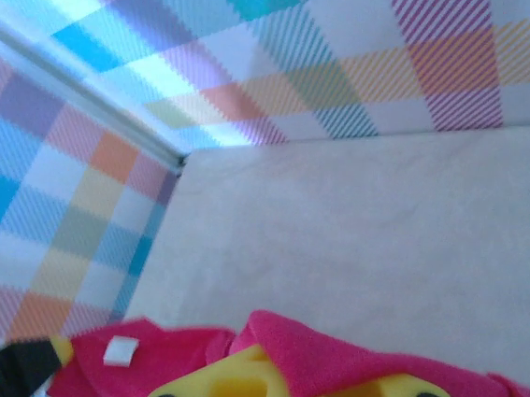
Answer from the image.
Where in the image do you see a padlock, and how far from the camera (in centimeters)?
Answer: not in this picture
